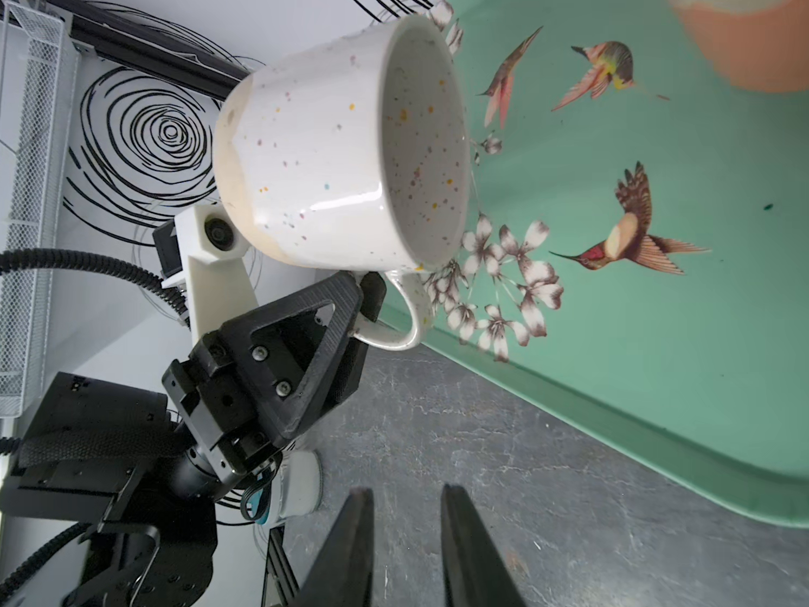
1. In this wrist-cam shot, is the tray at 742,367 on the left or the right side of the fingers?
Right
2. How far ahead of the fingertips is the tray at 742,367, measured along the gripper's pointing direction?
7 centimeters
